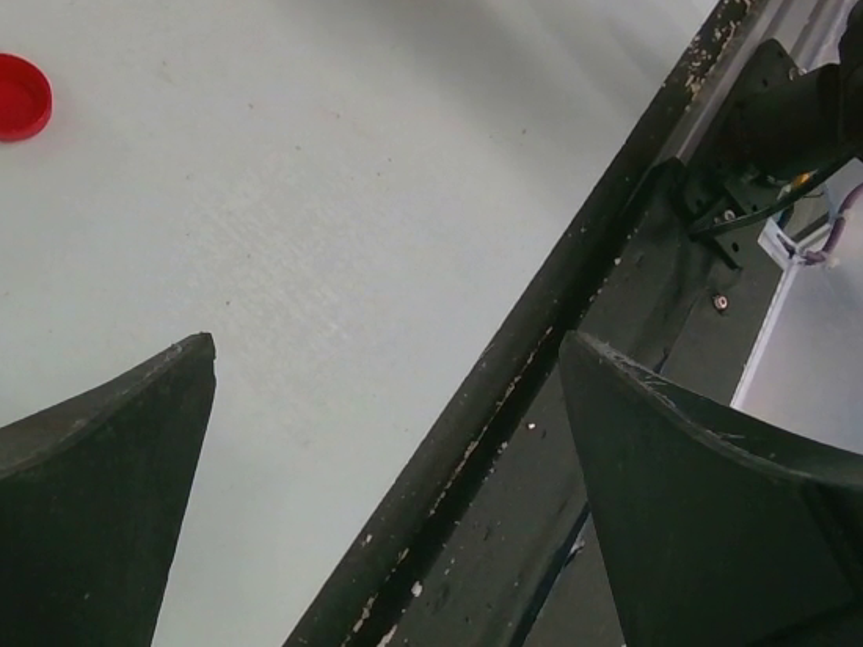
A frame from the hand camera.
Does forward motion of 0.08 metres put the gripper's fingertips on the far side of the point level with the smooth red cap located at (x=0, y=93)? No
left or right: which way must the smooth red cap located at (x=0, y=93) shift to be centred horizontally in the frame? right
